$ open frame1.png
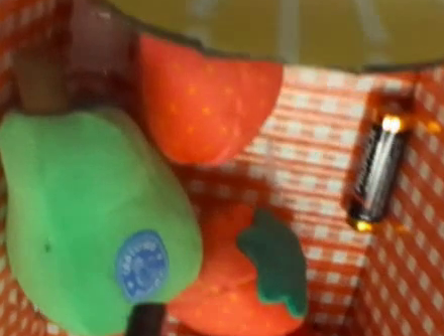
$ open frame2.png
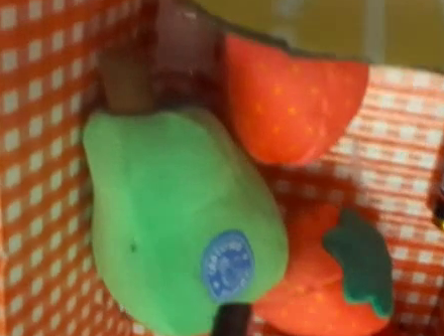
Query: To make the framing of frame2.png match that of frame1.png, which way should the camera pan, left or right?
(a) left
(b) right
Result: b
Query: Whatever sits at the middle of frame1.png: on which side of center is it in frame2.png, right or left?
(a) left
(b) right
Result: b
